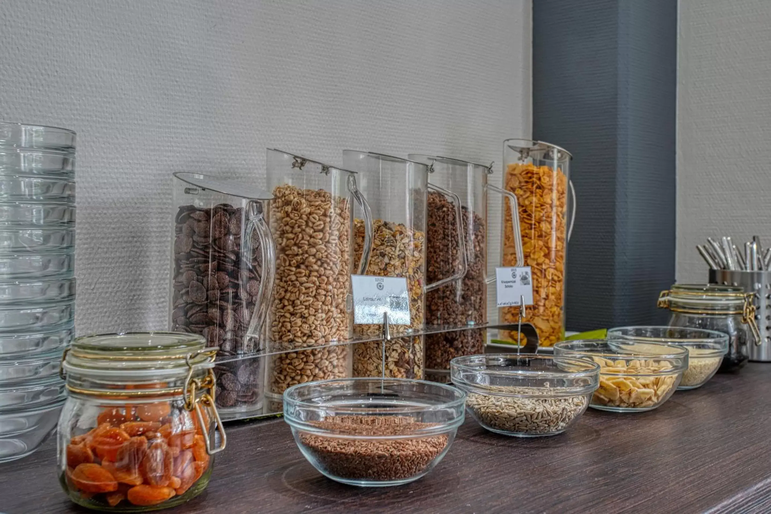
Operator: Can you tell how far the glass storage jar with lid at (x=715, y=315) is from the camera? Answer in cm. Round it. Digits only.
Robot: 160
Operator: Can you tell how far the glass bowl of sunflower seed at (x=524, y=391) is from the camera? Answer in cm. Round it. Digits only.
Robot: 121
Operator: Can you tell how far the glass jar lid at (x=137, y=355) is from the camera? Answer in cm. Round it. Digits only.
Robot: 97
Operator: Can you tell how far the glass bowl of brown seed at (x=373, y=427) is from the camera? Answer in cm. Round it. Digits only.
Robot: 102
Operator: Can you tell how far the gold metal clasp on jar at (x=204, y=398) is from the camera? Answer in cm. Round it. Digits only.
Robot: 100
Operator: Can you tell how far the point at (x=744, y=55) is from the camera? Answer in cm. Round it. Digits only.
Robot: 197
